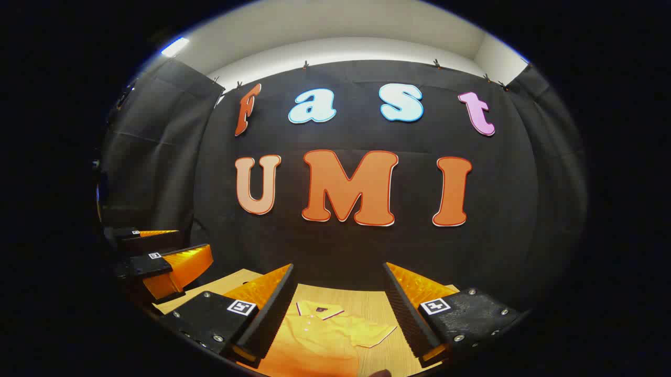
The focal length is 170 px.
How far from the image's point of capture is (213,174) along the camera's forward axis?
2.245ft

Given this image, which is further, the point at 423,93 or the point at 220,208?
the point at 220,208

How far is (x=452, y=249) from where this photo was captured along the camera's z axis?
0.536 m

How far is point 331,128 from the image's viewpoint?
647 millimetres

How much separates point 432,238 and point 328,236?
0.412 metres

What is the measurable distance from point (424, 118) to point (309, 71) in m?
0.691

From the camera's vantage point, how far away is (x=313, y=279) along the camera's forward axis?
0.653m

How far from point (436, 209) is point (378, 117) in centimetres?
47.8

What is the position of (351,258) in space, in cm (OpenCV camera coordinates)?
(6.1, 29.7, 62.2)

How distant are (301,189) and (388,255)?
0.452 meters

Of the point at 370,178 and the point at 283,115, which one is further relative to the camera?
the point at 283,115

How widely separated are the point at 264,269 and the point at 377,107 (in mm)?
1009

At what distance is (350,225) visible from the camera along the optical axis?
0.616 meters

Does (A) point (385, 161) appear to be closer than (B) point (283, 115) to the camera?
Yes

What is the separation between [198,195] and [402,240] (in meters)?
0.972

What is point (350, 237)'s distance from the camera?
61.9cm

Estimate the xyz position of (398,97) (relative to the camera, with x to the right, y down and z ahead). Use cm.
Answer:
(28.1, -49.1, 61.1)

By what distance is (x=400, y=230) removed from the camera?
0.581 m

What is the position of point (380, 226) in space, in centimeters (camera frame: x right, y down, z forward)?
(16.5, 14.1, 59.3)

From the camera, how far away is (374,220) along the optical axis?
0.594 metres

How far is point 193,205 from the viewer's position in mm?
631
